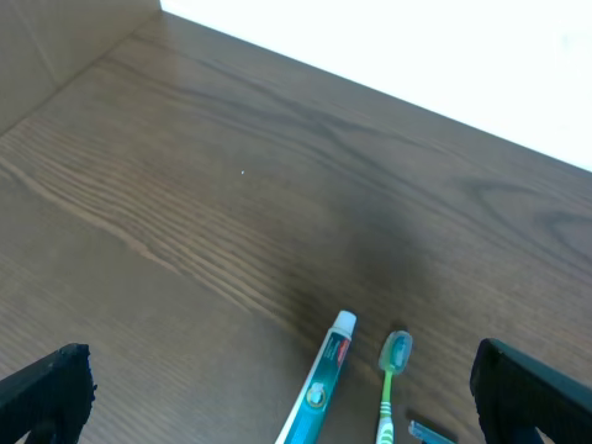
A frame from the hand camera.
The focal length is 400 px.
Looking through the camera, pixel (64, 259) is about 15 in away.
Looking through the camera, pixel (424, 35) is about 18 in away.
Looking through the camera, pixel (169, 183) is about 17 in away.
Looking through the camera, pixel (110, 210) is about 17 in away.
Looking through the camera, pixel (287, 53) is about 23 in away.
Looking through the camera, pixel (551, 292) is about 16 in away.
